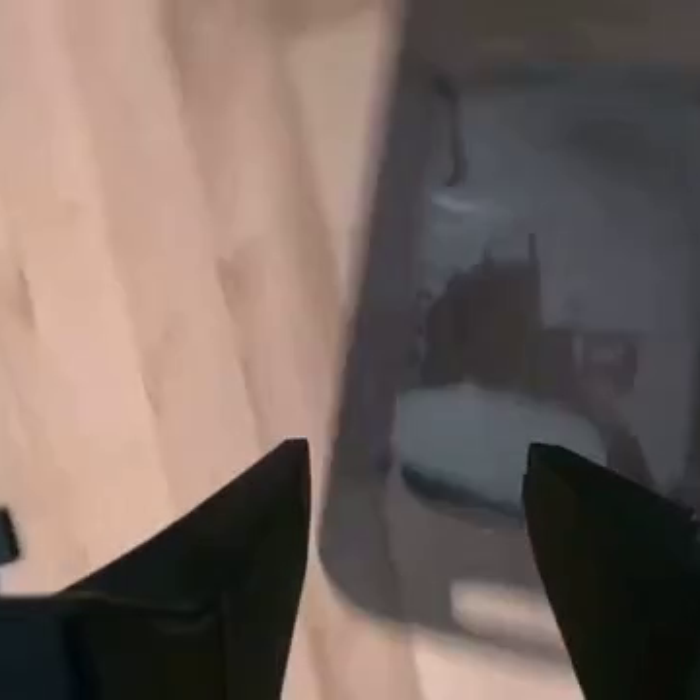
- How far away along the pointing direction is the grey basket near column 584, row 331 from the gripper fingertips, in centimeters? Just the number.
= 12.7
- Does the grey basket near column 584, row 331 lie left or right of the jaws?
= right
